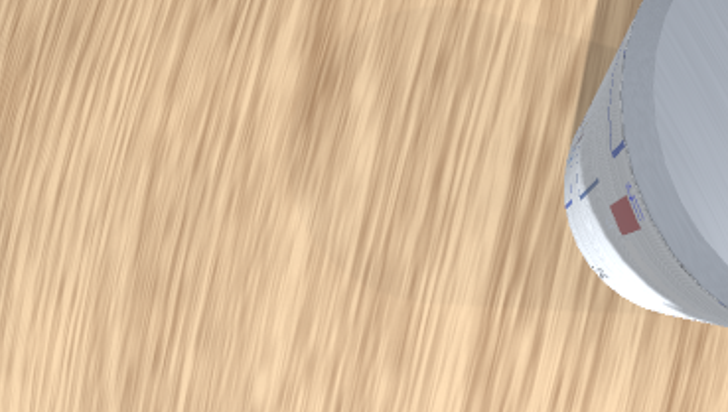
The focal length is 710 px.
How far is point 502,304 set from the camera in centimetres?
20.3

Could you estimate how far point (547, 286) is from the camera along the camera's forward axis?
201 millimetres

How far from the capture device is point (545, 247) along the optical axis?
0.664 ft

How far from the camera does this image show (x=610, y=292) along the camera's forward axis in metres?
0.197

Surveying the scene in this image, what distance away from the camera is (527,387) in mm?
199

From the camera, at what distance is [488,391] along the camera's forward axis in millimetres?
201

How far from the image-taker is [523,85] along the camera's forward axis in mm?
208

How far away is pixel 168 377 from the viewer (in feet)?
0.724
